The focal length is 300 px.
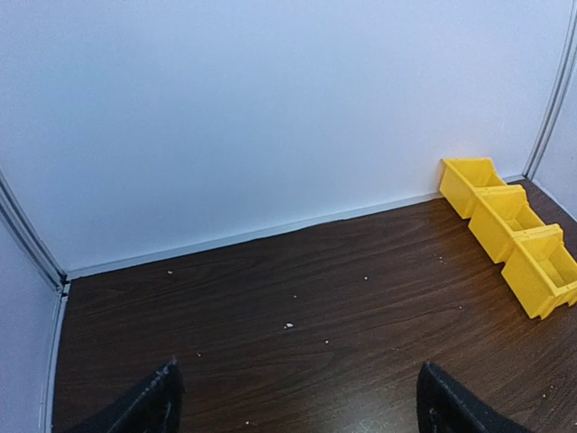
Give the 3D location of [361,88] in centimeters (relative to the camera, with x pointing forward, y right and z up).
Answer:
(42.9, 10.0, 21.1)

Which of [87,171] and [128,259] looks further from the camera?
[128,259]

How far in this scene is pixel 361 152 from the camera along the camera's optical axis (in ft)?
1.66

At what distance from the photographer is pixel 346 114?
451mm

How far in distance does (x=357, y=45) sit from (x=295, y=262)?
34.5cm

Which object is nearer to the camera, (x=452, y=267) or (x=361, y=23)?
(x=361, y=23)

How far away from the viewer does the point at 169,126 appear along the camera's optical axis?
381 mm

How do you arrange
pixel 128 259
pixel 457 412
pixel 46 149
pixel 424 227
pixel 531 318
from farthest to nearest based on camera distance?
pixel 424 227 > pixel 128 259 > pixel 531 318 > pixel 46 149 > pixel 457 412

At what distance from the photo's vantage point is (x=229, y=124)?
40.8cm

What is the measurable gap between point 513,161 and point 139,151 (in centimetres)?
85.3

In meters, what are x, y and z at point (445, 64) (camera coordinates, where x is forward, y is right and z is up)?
(0.435, 0.262, 0.281)

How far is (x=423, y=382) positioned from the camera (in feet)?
0.29

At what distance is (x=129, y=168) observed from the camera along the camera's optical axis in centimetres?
39.6

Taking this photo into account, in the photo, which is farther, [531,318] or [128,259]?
[128,259]

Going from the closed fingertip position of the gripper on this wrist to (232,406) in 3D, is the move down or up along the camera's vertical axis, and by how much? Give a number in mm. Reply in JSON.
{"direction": "down", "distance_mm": 158}

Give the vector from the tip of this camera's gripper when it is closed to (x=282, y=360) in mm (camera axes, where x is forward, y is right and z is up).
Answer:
(261, -18, -115)

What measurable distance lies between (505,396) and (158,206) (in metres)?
0.58

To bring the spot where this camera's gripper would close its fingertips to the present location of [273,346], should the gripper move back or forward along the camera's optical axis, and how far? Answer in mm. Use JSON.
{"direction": "forward", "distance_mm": 276}

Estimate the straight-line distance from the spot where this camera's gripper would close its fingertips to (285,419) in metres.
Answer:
0.26

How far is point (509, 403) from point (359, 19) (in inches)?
22.04

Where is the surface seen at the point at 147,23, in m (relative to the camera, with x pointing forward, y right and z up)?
(0.283, -0.181, 0.245)

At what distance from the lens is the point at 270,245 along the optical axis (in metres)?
0.50

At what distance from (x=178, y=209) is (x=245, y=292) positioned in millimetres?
174

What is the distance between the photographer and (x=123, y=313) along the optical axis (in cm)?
40.0

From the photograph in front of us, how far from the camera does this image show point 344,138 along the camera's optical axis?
1.576 ft

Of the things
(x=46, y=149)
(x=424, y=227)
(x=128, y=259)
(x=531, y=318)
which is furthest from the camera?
(x=424, y=227)

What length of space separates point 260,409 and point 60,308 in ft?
1.27
